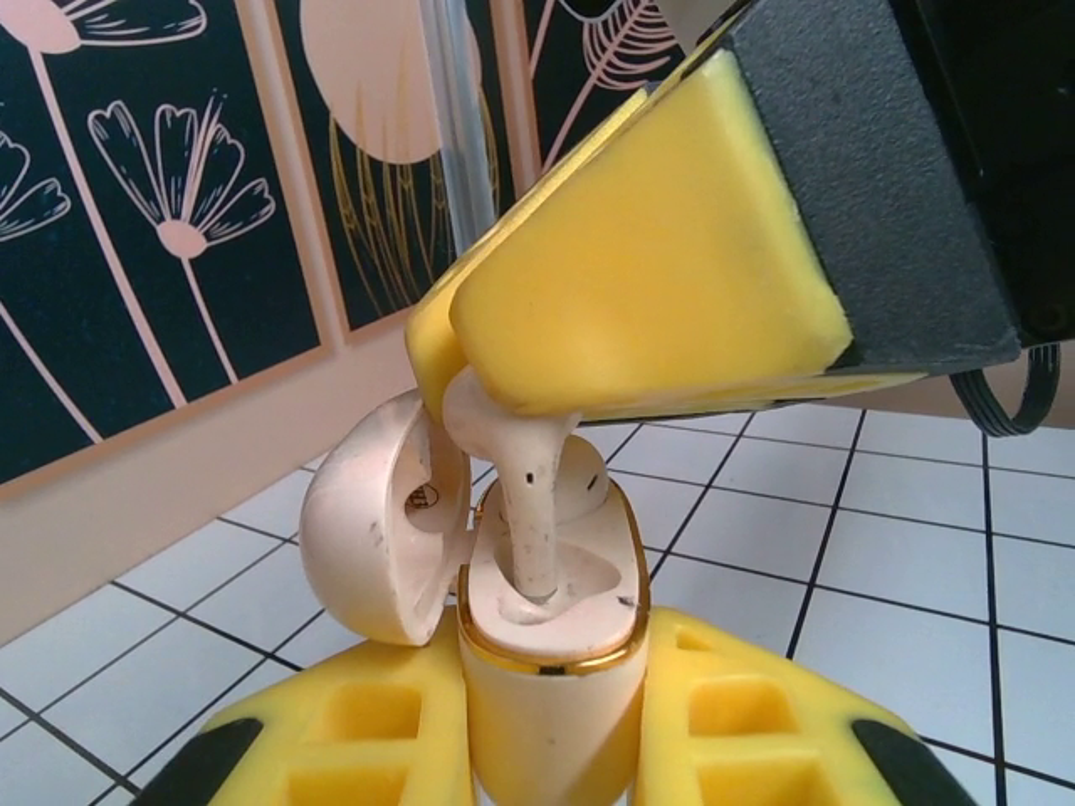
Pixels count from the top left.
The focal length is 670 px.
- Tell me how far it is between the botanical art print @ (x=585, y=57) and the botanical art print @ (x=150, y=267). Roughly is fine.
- Approx. 50 cm
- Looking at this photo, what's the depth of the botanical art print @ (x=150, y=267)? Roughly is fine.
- Approx. 54 cm
